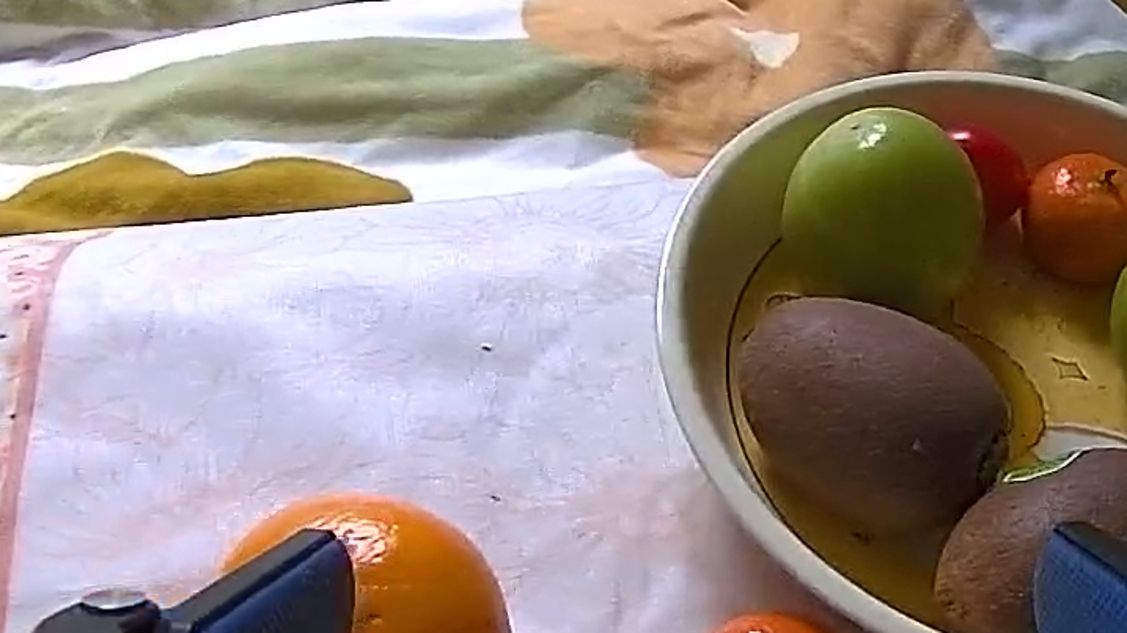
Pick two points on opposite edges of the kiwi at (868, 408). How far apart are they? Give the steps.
Real span ≈ 4.7 cm
Endpoints: (811, 498), (924, 324)
Span in the image = √((924 − 811)² + (498 − 324)²) = 207 px
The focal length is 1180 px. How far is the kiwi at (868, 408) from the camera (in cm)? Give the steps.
Depth = focal length × real span ÷ span in the image = 1180 × 4.7 ÷ 207 = 26.8 cm
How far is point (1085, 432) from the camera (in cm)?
29.7
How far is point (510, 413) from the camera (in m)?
0.294
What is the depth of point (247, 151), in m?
0.608
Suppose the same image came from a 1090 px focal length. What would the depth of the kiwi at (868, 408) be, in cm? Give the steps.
Depth = focal length × real span ÷ span in the image = 1090 × 4.7 ÷ 207 = 24.7 cm
